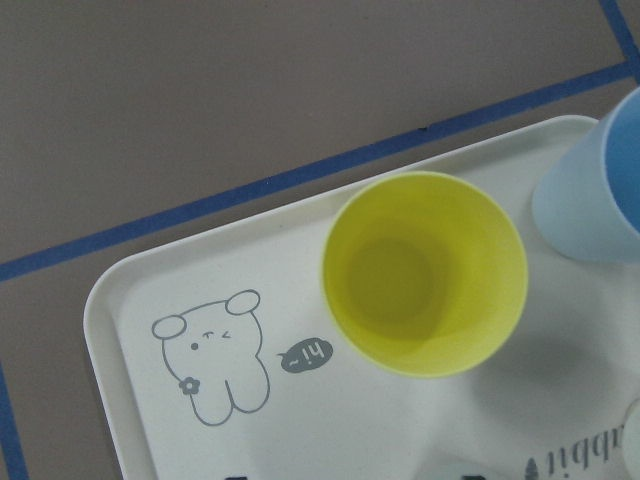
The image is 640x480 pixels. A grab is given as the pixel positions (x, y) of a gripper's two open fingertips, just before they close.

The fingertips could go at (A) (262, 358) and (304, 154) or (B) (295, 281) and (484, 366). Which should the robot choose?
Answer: B

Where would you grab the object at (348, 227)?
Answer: [[324, 205], [439, 390]]

